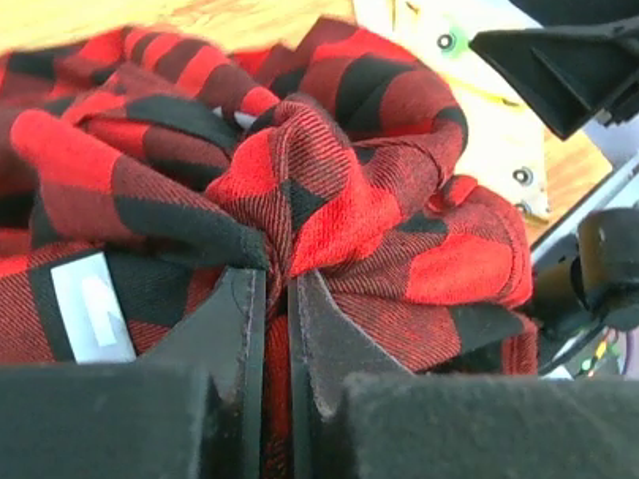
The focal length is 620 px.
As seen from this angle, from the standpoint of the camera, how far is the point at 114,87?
6.67 inches

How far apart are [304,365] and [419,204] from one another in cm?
7.8

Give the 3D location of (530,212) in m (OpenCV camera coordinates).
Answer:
(0.214, -0.028, 0.643)

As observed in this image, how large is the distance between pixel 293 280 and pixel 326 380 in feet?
0.15

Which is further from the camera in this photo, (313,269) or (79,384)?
(313,269)

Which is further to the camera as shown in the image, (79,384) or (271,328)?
(271,328)

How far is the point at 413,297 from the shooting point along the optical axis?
0.15m

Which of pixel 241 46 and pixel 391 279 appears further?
pixel 241 46

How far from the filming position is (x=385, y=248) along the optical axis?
14.9cm

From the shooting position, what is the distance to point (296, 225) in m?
0.12

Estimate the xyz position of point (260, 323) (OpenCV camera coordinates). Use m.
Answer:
(-0.010, 0.013, 0.099)

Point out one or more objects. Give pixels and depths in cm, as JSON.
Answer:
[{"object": "red-and-black plaid shirt", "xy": [162, 154], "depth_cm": 14.3}]

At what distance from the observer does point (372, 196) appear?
138mm

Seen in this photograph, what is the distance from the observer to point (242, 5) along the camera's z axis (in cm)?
59.7

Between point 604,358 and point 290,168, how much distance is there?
0.58 m

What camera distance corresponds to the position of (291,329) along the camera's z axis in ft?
0.32

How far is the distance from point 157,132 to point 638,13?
37.7cm

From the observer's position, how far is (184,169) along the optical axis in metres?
0.14
